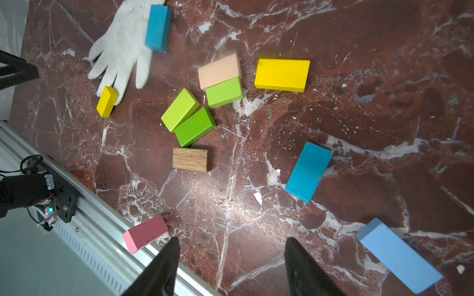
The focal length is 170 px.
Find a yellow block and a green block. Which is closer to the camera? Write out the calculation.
Yellow block: pixel (280, 74), depth ≈ 20.1 cm
Green block: pixel (185, 104), depth ≈ 24.7 cm
Depths: 20.1 < 24.7
Closer to the camera: yellow block
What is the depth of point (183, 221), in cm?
26.6
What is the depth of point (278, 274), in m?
0.216
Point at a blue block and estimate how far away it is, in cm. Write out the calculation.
Position in the image: (395, 254)
Endpoints: (388, 268), (409, 245)
Size in the image = √((409 - 388)² + (268 - 245)²) = 31 px
Physical size ≈ 2.9 cm
Distance = focal length × physical size / size in the image = 170 × 2.9 / 31 = 15.9 cm
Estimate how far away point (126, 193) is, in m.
0.309
